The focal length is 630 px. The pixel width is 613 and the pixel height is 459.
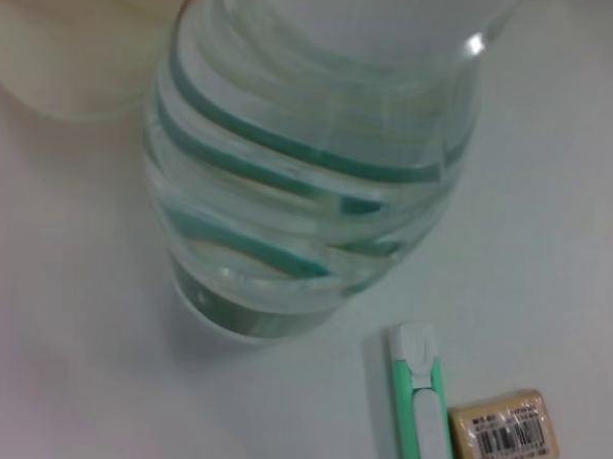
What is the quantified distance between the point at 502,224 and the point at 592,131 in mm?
59

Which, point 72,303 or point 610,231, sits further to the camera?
point 610,231

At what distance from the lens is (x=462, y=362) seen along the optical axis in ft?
0.647

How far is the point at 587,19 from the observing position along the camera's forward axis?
26.4 cm

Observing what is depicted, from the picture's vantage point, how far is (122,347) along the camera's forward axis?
0.181m

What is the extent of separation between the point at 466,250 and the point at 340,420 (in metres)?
0.072

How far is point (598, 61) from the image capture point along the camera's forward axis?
0.259 m

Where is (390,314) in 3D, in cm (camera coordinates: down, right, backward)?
(2.6, 2.6, -19.7)

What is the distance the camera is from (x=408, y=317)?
19.8cm

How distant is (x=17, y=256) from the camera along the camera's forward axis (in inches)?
7.20

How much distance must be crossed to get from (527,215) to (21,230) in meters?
0.168

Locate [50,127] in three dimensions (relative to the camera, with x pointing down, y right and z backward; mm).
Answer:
(-31, -77, -194)

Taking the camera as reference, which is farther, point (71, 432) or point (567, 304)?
point (567, 304)

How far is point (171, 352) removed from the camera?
18.2 cm

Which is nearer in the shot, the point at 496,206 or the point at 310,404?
the point at 310,404

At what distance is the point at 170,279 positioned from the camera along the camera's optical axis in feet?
0.616

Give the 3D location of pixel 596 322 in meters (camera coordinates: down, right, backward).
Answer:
(0.031, 0.097, -0.215)

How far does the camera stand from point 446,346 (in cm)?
19.8

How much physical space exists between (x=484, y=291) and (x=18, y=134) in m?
0.153

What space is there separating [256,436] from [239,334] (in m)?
0.029

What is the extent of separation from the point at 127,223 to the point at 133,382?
46 mm
